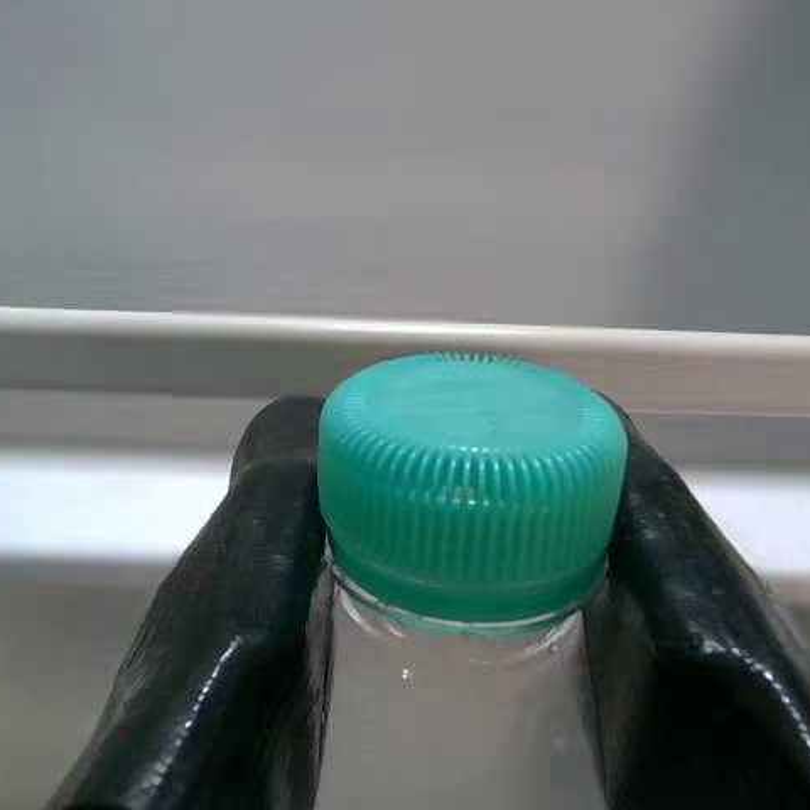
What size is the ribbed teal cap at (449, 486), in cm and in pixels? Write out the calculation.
Physical size ≈ 2.9 cm
Endpoints: (320, 480), (618, 495)
Size in the image = √((618 − 320)² + (495 − 480)²) = 298 px
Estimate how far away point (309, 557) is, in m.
0.06
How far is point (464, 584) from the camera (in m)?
0.06
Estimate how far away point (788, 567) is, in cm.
12.0
